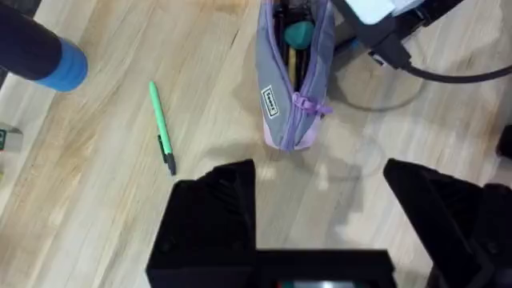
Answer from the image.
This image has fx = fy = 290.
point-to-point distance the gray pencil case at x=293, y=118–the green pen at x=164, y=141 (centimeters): 19.6
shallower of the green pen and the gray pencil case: gray pencil case
